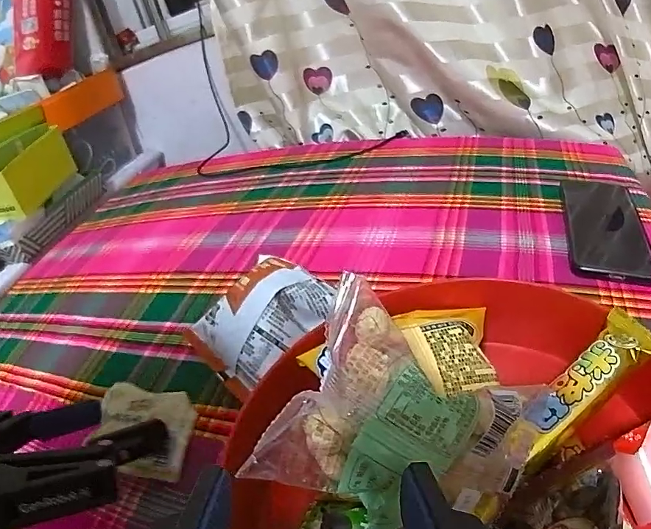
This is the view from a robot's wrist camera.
So which is further, the yellow bar at (588, 387) or the dark phone at (606, 229)? The dark phone.
What's the z-distance of the spot at (487, 66) from the camera? In m, please. Approx. 0.557 m.
Relative to the camera, is the spot at (335, 216) nearer than the pink jelly cup at (650, 468)? No.
How far does the dark phone at (606, 229) sit from the spot at (149, 94)? In m, please. Approx. 0.856 m.
The spot at (319, 202) — depth? In m, please. Approx. 0.487 m.
